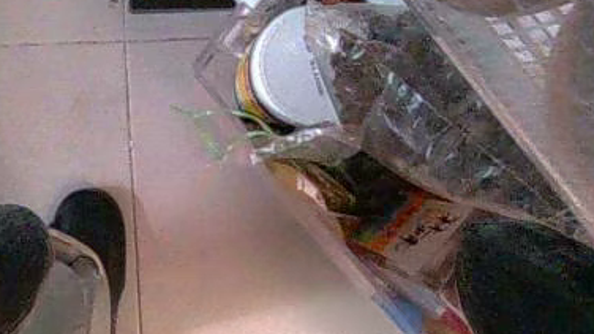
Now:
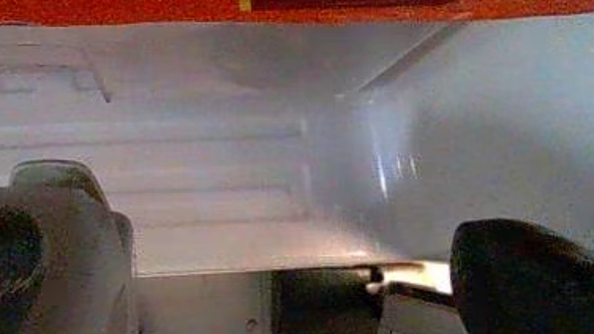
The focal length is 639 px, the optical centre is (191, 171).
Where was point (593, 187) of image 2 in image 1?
out of view
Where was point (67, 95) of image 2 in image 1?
out of view
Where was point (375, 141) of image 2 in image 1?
out of view
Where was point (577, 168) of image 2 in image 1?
out of view
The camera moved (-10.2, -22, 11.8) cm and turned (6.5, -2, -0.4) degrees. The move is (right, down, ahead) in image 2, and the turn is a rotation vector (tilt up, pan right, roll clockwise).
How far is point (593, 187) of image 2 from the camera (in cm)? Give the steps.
Match in image 1: out of view, so can't triangulate
Depth by eye ≈ 23.8 cm
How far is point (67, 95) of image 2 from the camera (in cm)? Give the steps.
Match in image 1: out of view, so can't triangulate
Depth by eye ≈ 42.8 cm
